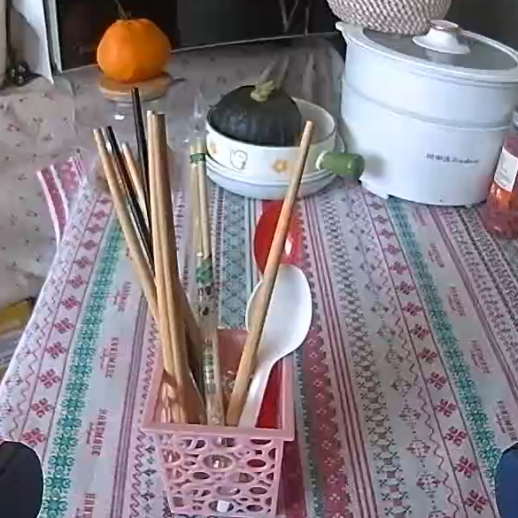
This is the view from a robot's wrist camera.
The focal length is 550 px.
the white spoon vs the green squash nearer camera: white spoon
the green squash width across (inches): 4.1
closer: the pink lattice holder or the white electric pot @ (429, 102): pink lattice holder
